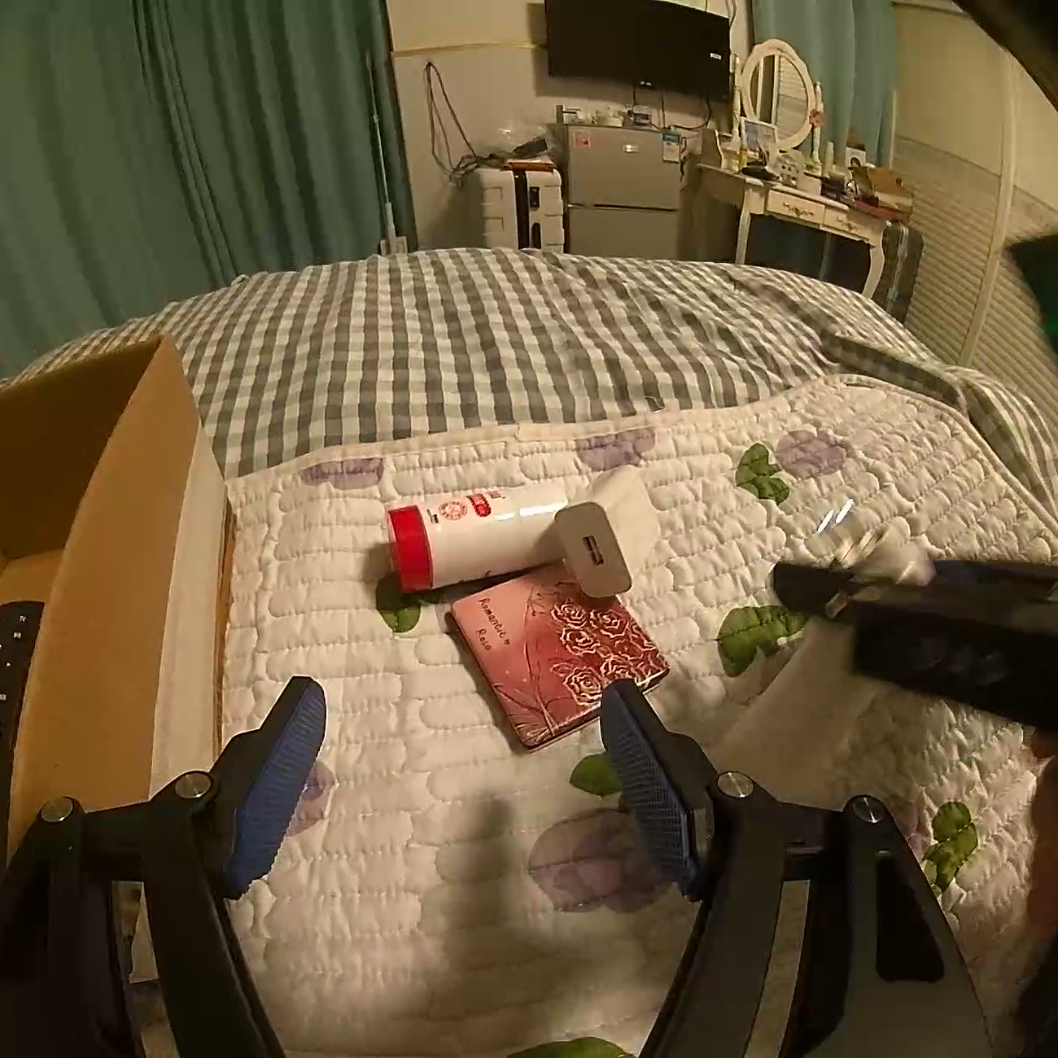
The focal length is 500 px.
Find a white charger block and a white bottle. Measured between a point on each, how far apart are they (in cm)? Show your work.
White charger block: pixel (607, 534), depth ≈ 18.6 cm
White bottle: pixel (480, 534), depth ≈ 19.9 cm
Gap in the image plane ≈ 4.8 cm
Depth gap = 19.9 - 18.6 = 1.3 cm
Distance = sqrt(gap in the image plane^2 + depth gap^2) = sqrt(4.8^2 + 1.3^2) = 5.0 cm
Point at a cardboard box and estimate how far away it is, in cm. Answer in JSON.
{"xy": [73, 490], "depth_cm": 20.4}
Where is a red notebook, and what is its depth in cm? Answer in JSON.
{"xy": [548, 644], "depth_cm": 19.1}
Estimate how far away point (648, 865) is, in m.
0.133
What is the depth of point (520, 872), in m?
0.138
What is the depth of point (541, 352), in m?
0.290
